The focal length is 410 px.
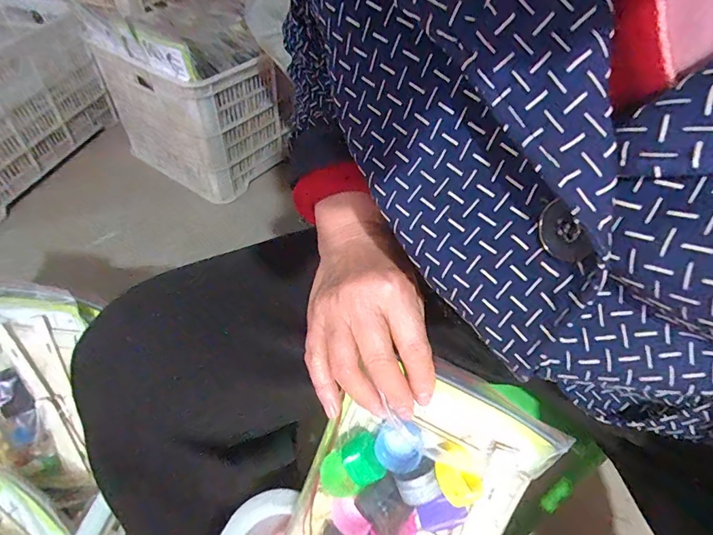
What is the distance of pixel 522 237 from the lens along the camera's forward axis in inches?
7.15

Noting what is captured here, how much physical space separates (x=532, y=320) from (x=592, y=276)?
34 millimetres

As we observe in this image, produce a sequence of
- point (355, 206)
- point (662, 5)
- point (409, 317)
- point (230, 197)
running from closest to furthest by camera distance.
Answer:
point (662, 5), point (409, 317), point (355, 206), point (230, 197)

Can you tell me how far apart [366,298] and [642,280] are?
0.474ft

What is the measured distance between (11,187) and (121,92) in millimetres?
339

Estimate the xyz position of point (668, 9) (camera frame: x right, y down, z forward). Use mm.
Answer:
(104, -86, 137)

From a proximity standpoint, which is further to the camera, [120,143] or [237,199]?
[120,143]

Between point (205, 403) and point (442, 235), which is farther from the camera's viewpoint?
point (205, 403)

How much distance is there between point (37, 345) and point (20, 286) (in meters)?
0.06

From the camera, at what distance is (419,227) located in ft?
0.66

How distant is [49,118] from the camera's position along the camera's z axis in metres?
1.07

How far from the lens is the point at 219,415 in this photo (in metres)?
0.33

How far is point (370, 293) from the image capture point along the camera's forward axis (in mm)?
257

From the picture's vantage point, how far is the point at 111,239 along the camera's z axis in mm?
965

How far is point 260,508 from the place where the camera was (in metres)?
0.34

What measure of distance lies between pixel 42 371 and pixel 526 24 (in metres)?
0.52

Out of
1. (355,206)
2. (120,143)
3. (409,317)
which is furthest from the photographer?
(120,143)

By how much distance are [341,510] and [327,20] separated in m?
0.32

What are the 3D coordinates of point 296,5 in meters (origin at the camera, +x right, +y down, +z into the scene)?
(-0.048, -0.209, 0.330)

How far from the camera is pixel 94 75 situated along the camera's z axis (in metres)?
1.14

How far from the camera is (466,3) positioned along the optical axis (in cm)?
15.7

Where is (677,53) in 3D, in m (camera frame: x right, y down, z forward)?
(0.109, -0.072, 0.139)

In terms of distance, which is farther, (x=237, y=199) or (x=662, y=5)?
(x=237, y=199)
